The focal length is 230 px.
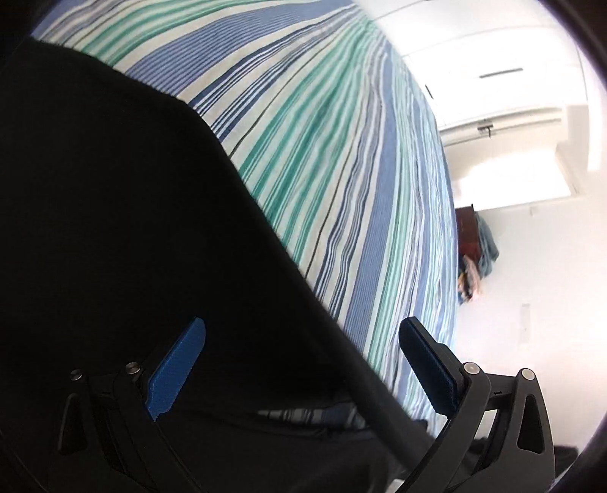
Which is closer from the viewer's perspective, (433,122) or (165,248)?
(165,248)

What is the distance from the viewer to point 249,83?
18.7 cm

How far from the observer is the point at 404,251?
38.4 cm

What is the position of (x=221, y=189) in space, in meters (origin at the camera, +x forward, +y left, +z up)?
(0.161, 0.058, 0.046)

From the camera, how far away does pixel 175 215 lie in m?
0.136

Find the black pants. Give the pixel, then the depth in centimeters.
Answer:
[114,227], 10.5 centimeters

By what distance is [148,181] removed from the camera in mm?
123

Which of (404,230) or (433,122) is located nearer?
(404,230)

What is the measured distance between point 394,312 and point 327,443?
22.1cm

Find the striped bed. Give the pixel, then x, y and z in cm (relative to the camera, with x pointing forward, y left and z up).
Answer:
(342, 151), at (28.0, -5.4, 12.8)

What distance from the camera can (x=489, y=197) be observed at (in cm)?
201.4

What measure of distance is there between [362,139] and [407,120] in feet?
1.354

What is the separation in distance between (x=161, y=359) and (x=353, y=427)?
28.3 cm

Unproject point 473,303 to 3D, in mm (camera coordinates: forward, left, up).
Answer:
(1660, -1560, -473)

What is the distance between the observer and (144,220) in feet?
0.396

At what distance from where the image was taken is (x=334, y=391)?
221 millimetres

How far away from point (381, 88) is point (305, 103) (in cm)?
39.6

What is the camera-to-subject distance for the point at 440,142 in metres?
1.042

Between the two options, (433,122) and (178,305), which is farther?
(433,122)
